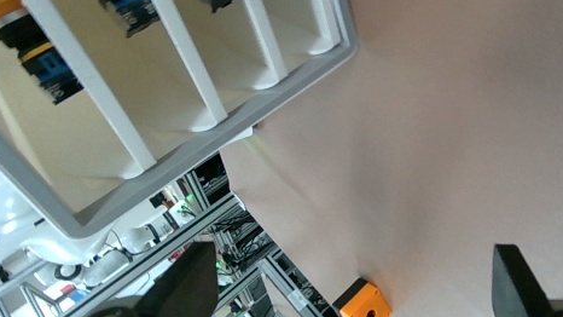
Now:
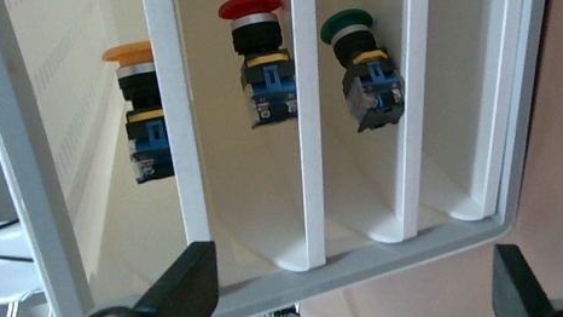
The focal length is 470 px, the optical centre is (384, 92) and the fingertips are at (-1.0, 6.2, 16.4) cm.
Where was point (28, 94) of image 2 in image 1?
out of view
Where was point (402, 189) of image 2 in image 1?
[264, 45]
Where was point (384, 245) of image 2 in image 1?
[267, 90]
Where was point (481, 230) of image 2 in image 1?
[335, 55]
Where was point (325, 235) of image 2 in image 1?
[221, 100]
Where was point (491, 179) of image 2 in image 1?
[328, 16]
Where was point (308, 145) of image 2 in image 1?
[177, 33]
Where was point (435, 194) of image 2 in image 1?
[294, 43]
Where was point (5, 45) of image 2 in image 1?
out of view
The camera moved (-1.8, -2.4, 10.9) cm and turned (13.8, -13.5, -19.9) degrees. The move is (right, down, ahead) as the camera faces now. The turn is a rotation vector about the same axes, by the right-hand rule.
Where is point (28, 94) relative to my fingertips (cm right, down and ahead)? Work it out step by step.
Same point in image 1: out of view, so can't triangulate
Depth ≈ 20.5 cm
Right of the camera ≈ -15.7 cm
Down from the camera ≈ 0.1 cm
Offset = (right, down, depth) − fingertips = (-15.7, 0.1, 20.5) − (-1.0, 6.2, 16.4) = (-14.7, -6.1, 4.1) cm
Is that point where the fingertips would close? no
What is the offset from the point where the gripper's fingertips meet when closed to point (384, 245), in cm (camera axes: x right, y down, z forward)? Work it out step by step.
Same point in image 1: (267, 90)
Lens distortion: small
Without the rotation = (267, 90) rotated by (-13.8, 13.5, 19.9) degrees = (365, 181)
Parallax in y = 181 − 245 = -64 px
Pixels from centre = 181 − 92 = 89 px
Depth = (focal length × move down − pixels from centre × move ahead) ÷ parallax = (470 × (-2.4) − 89 × 10.9) ÷ (-64) = (-1128 − 970.1) ÷ (-64) = -2098.1 ÷ (-64) = 32.8 cm
Right of the camera = (x − centre x) × depth ÷ focal length = (384 − 384) × 32.8 ÷ 470 = 0.0 cm
Down from the camera = (y − centre y) × depth ÷ focal length = (245 − 92) × 32.8 ÷ 470 = 10.7 cm
Offset = (right, down, depth) − fingertips = (0.0, 10.7, 32.8) − (-1.0, 6.2, 16.4) = (1.0, 4.5, 16.4) cm
Is that point where the fingertips would close? no
